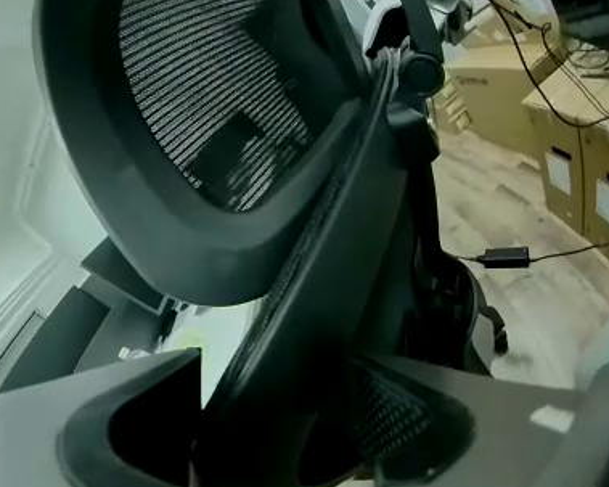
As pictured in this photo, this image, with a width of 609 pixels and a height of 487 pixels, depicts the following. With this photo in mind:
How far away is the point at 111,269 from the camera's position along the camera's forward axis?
2.046 ft

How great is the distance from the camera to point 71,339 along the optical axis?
66.8 cm

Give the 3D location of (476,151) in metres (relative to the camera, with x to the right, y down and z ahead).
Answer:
(1.118, -0.571, 1.375)

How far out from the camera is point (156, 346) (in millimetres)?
817

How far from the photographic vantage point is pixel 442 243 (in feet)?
3.894

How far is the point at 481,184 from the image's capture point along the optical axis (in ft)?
4.030

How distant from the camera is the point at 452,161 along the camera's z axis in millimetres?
1473

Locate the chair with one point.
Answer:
[214, 105]

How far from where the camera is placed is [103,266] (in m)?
0.608

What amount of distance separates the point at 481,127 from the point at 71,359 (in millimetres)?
2520

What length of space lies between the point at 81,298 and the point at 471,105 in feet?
7.665

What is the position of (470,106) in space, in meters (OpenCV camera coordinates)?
(1.074, -0.843, 1.300)

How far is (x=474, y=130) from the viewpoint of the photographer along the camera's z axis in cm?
148.4
